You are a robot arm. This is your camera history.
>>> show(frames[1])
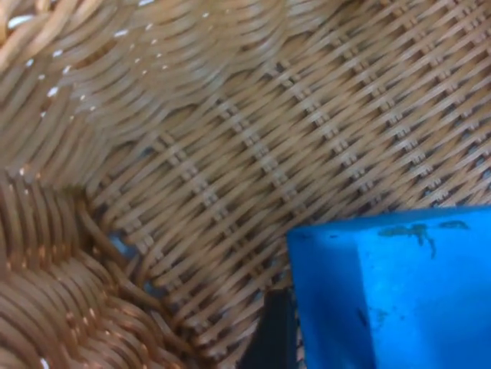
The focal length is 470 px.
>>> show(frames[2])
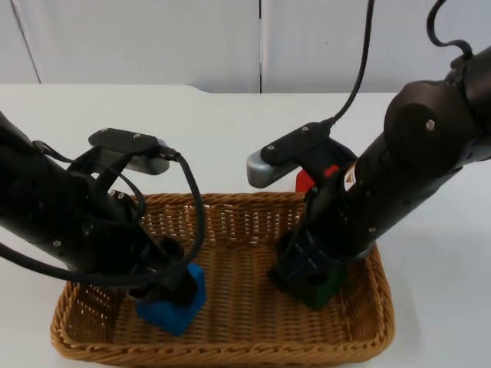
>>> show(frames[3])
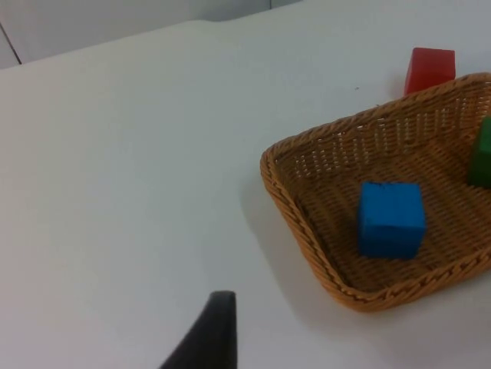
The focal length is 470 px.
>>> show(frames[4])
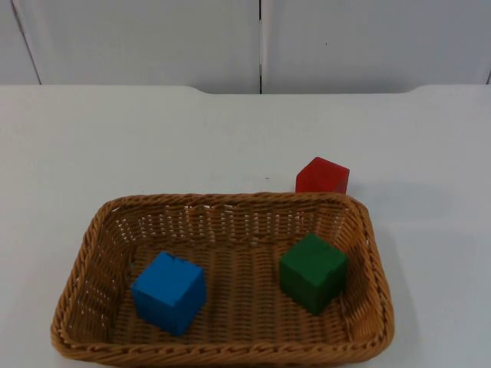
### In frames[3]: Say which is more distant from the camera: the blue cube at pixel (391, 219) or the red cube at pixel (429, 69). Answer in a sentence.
That would be the red cube.

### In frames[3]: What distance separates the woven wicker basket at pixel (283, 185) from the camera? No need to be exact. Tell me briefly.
About 0.44 m.

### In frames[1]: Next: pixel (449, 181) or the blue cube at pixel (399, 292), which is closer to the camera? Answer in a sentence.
The blue cube at pixel (399, 292) is nearer the lens.

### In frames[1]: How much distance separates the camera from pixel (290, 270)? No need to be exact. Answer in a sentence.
Its depth is about 0.15 m.

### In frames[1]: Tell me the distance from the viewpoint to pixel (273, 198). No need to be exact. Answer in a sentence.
The depth is 0.15 m.

